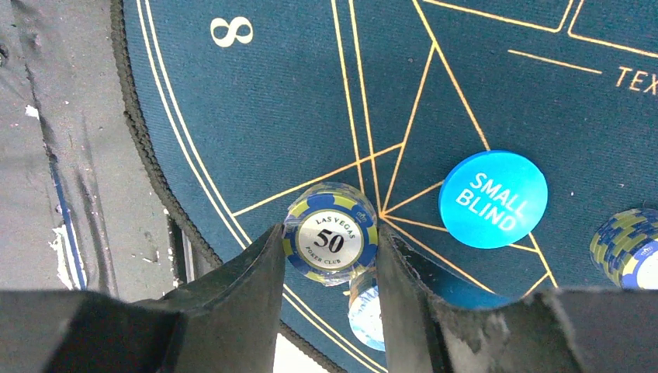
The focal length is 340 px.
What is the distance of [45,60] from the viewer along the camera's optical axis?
161 mm

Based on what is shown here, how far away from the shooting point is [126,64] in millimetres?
146

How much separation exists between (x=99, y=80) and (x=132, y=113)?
3.0 cm

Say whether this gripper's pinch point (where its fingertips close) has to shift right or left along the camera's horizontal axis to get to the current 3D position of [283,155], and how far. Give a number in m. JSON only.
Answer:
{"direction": "left", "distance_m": 0.023}

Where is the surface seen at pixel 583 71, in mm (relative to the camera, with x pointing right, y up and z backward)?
(108, 51, -142)

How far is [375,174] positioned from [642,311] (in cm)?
13.5

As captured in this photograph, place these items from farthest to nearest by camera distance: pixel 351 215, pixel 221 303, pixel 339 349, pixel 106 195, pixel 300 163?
pixel 339 349 > pixel 106 195 > pixel 300 163 > pixel 351 215 > pixel 221 303

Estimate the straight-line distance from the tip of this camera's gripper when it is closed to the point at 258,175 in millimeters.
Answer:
46

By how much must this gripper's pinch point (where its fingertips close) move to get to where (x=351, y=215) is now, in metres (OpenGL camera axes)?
(0.008, 0.008, 0.014)

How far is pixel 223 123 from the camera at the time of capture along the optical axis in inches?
6.04

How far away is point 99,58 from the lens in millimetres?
159

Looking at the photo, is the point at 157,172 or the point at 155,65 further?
the point at 157,172

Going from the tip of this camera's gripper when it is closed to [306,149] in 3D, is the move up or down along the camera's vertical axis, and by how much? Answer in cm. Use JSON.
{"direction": "up", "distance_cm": 3.8}

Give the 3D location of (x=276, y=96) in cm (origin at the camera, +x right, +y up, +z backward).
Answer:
(-2.5, 4.2, -15.0)

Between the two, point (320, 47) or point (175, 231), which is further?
point (175, 231)

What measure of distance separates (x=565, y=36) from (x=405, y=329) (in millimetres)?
136

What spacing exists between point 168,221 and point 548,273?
21.1cm

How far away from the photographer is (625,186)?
158mm

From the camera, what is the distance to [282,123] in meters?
0.155

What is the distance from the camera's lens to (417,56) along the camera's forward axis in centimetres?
14.5

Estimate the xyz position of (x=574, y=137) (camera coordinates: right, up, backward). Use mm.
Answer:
(111, 24, -152)

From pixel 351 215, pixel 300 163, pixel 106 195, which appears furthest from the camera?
pixel 106 195

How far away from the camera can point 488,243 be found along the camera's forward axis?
0.552 feet

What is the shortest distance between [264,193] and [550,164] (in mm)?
138

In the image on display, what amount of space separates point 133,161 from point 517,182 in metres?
0.194

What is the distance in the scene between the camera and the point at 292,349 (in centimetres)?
21.6

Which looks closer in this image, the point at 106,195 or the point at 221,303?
the point at 221,303
